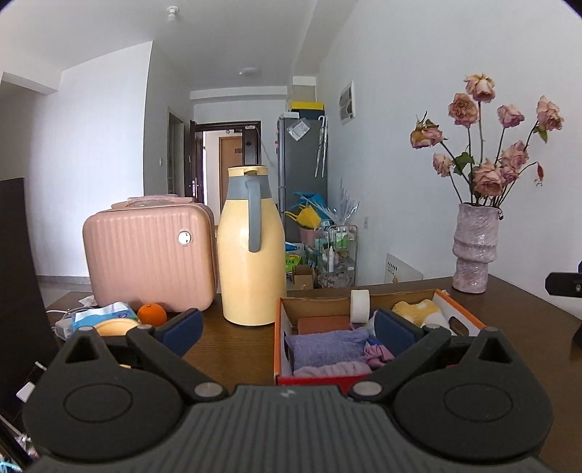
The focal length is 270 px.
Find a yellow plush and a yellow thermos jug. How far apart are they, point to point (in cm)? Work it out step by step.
Yellow plush: at (415, 312), depth ~ 45.4 cm
Yellow thermos jug: at (251, 234), depth ~ 45.6 cm
Difference across the image ~ 32.9 cm
Depth difference = 45.6 - 45.4 = 0.2 cm
Distance = sqrt(difference across the image**2 + depth difference**2) = sqrt(32.9**2 + 0.2**2) = 32.9 cm
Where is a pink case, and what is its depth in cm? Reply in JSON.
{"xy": [138, 261], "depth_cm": 50.3}
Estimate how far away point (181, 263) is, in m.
0.52
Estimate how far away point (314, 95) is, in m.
3.40
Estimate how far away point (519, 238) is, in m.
0.63
